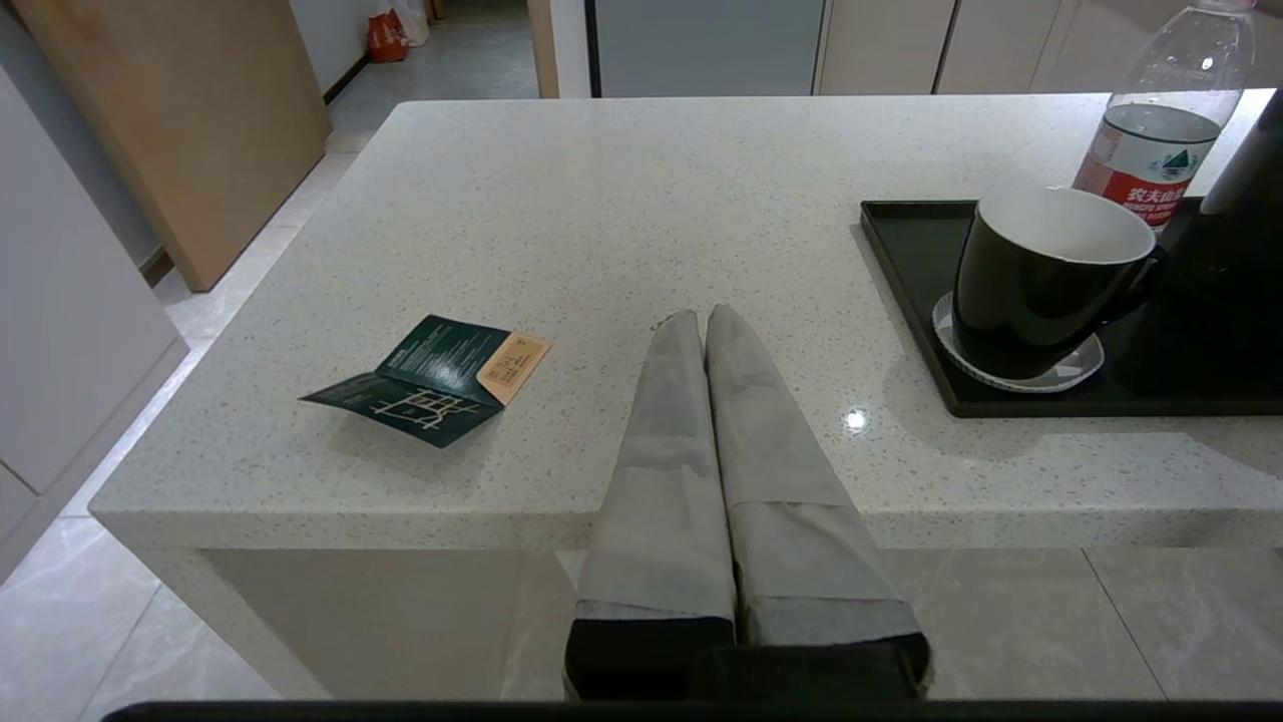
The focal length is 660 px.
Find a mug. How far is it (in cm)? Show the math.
Position in the image: (1062, 257)
Endpoints: (1028, 378), (1082, 192)
Apparent size = √((1082 - 1028)² + (378 - 192)²) = 194 px
Actual size ≈ 11.6 cm
Depth = focal length · actual size / apparent size = 660 · 11.6 / 194 = 39.5 cm
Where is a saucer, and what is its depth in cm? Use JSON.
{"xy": [1080, 364], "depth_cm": 39.9}
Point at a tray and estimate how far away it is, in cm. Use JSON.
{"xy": [1178, 372], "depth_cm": 41.5}
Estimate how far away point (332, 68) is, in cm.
322.6
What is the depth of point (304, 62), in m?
2.682
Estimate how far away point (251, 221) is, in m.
2.249
